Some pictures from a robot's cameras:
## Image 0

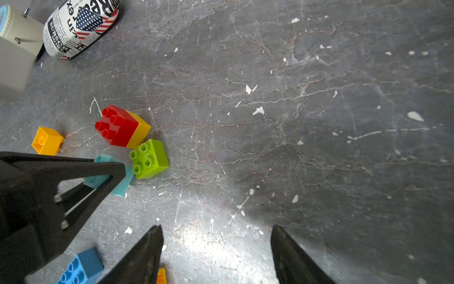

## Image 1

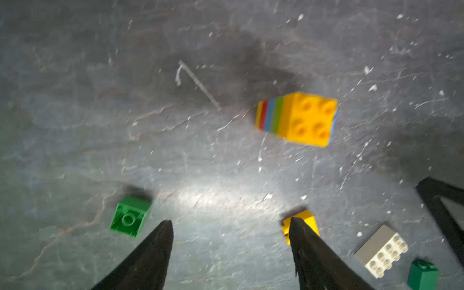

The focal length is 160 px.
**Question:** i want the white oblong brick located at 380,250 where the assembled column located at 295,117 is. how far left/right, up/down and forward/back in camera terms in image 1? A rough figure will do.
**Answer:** Left 17 cm, then up 16 cm, then back 12 cm.

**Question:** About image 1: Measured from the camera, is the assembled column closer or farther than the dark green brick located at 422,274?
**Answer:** Closer.

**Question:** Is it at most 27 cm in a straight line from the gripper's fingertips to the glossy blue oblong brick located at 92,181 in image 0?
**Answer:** Yes.

